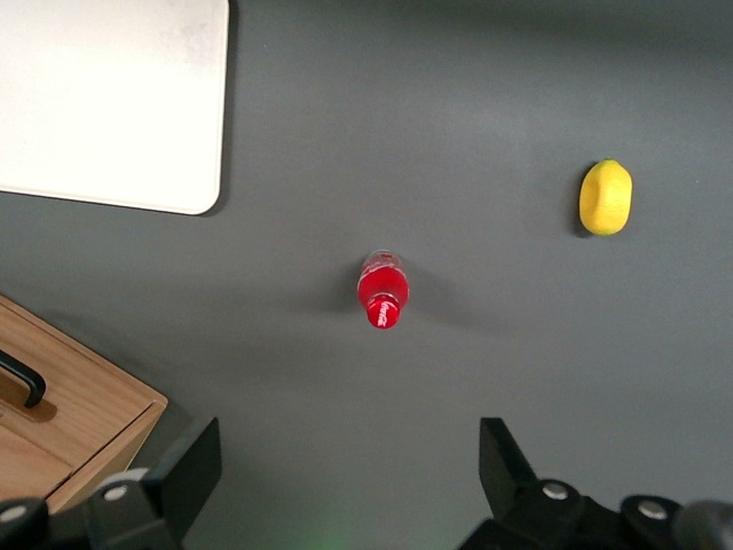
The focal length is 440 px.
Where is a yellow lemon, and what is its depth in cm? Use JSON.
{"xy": [606, 198], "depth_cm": 48.6}
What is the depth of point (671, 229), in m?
0.539
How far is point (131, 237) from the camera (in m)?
0.554
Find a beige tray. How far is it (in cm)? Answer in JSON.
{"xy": [109, 96], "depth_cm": 52.0}
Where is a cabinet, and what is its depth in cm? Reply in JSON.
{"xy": [80, 418], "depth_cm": 48.5}
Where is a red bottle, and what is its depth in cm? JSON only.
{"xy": [384, 290], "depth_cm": 40.0}
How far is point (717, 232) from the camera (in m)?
0.539
